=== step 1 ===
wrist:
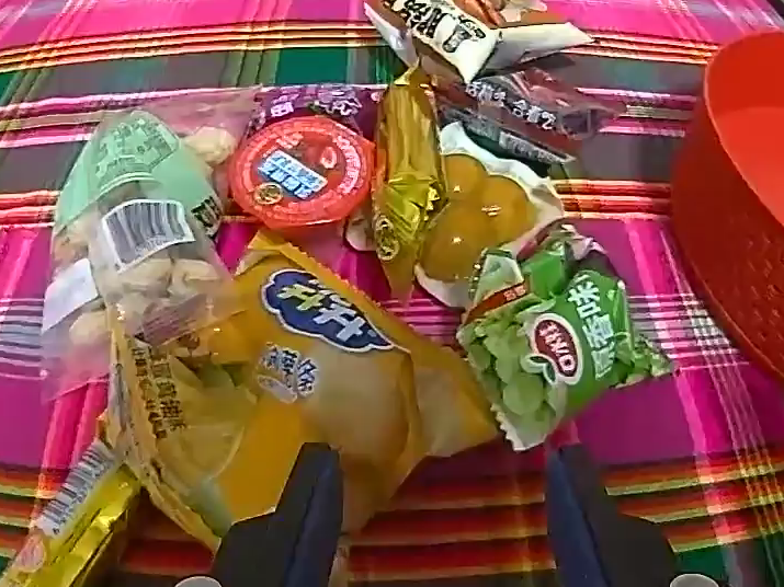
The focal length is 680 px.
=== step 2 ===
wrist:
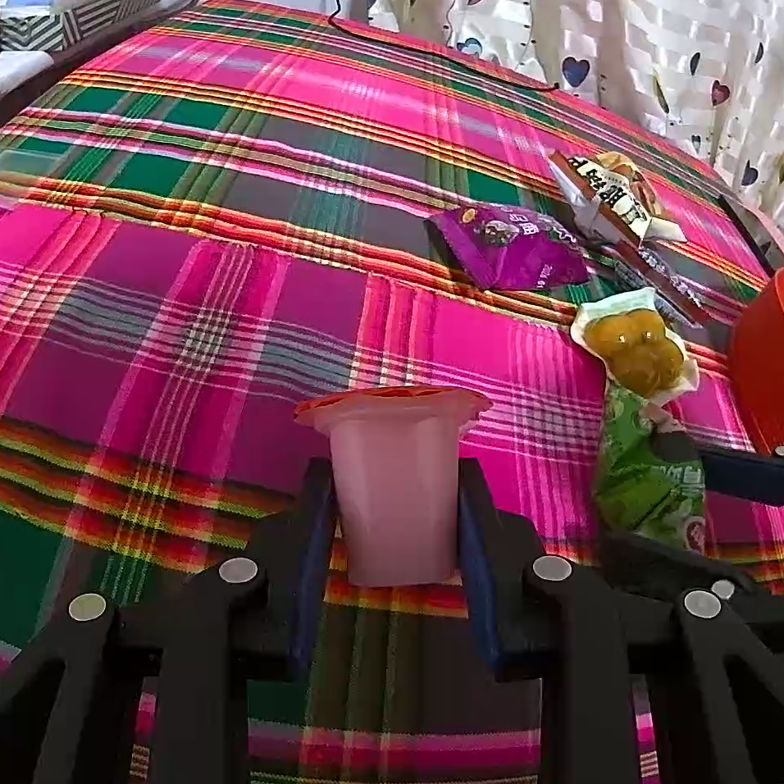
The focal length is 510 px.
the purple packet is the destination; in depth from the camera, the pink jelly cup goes farther
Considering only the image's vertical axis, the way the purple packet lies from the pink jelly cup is up.
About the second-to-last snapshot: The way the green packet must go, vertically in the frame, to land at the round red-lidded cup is up.
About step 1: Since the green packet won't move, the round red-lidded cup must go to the right in the image to meet it.
